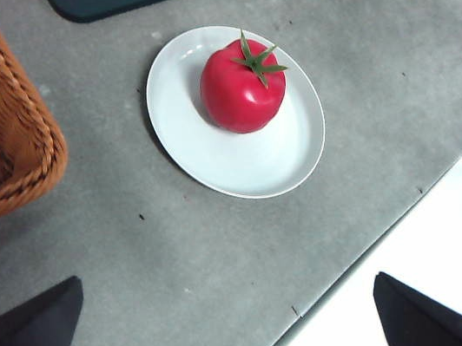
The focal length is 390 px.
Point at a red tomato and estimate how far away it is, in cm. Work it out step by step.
Pixel: (241, 103)
Edges: (224, 128), (260, 44)
Size in pixels = √((260 - 224)² + (128 - 44)²) = 91 px
Physical size ≈ 8.1 cm
Depth = focal length × physical size / size in pixels = 390 × 8.1 / 91 = 34.7 cm
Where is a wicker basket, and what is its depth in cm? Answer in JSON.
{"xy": [6, 155], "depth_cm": 30.3}
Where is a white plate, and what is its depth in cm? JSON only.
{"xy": [260, 164], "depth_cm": 39.2}
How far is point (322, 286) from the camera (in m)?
0.374
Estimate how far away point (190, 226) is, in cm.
34.8
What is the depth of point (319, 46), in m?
0.482
